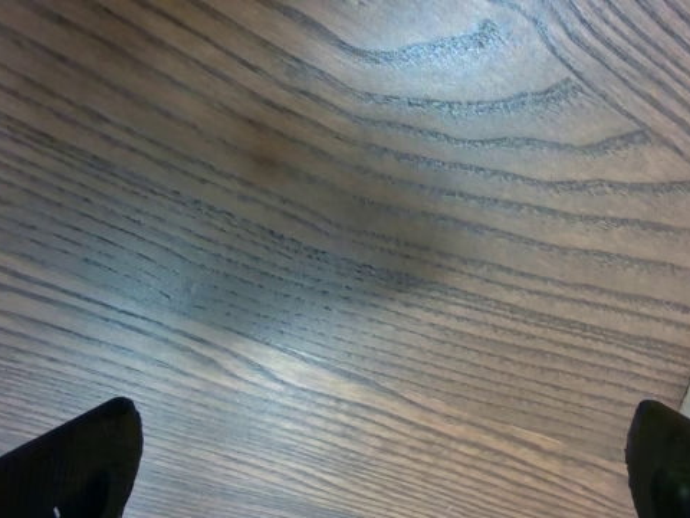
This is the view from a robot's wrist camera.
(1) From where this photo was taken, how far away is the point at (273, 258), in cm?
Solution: roughly 15.0 centimeters
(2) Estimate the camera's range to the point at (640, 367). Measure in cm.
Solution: roughly 18.5 centimeters
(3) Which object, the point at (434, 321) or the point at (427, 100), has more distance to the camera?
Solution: the point at (434, 321)
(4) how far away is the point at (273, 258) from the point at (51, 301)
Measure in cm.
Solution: roughly 7.0 centimeters
